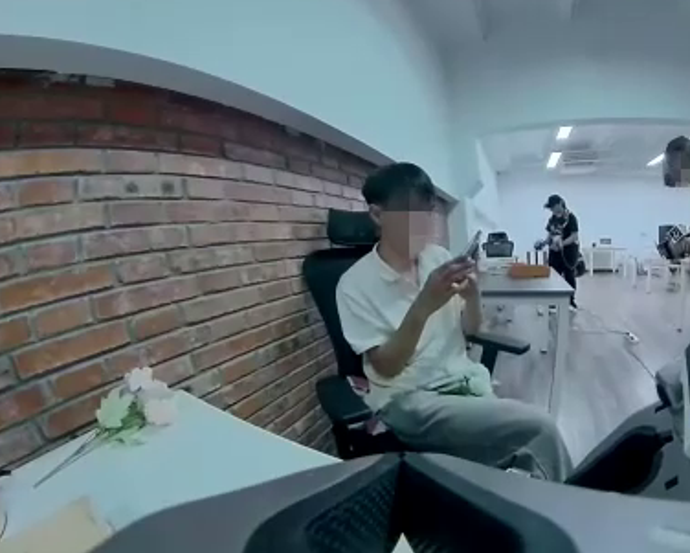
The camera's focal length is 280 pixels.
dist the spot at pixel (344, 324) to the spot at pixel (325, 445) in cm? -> roughly 54.9 cm
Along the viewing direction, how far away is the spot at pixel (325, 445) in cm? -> Around 98.0 cm.
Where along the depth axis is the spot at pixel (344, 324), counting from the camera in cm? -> The camera is 82.6 cm from the spot at pixel (344, 324).
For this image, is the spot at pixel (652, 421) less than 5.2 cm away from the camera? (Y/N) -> N.
